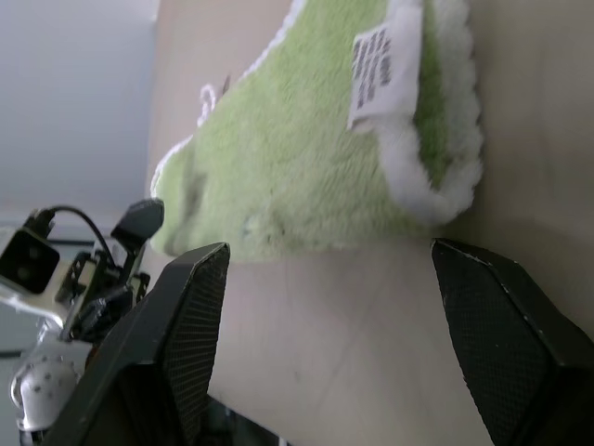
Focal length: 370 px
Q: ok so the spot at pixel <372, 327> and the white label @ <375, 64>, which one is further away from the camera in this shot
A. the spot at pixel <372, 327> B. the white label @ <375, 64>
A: A
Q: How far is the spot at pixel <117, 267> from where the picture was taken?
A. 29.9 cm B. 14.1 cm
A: A
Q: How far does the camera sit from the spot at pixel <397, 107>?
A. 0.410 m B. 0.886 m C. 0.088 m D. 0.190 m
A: C
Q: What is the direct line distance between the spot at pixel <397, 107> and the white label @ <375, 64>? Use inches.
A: 0.5 in
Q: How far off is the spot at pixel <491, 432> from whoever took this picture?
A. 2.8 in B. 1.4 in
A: A
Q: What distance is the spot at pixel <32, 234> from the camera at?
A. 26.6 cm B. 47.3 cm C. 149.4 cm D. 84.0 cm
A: A
